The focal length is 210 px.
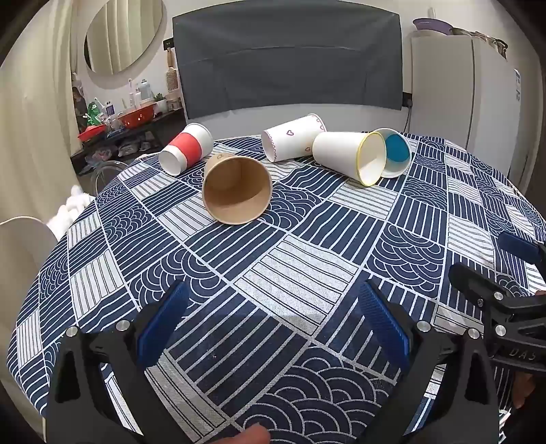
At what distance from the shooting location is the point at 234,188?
0.259 m

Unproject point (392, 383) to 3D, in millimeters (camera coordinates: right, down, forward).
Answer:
(74, 98, 83)

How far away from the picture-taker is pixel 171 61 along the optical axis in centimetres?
72.7

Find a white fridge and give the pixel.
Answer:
[470,92]

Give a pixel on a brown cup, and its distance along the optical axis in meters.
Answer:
[236,190], 0.257 meters

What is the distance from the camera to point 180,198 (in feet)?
0.889

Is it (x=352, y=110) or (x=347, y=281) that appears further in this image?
(x=352, y=110)

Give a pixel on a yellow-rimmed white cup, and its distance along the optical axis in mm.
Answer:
(347, 155), 236 mm

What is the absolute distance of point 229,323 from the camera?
13.1 cm

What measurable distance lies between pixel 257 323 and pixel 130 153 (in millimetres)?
991

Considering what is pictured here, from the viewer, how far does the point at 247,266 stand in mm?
171

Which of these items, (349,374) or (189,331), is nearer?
(349,374)

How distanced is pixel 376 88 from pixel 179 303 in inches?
46.97

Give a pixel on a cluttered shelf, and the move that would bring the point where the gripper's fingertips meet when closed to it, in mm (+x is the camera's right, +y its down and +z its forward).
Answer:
(126, 115), offset (-581, -461, 478)

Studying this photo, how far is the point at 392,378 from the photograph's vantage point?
8.6 centimetres

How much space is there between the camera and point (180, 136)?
32.5cm

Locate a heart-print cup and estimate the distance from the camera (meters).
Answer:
(293, 136), 0.293 meters

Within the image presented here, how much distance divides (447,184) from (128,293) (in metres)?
0.457

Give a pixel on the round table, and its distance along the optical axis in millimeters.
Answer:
[307,273], 161 millimeters

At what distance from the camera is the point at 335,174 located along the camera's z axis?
11.21 inches

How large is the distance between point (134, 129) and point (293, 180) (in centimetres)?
76.1

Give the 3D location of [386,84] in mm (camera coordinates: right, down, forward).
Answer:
(604, -725, 804)

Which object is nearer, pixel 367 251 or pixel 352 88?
pixel 367 251
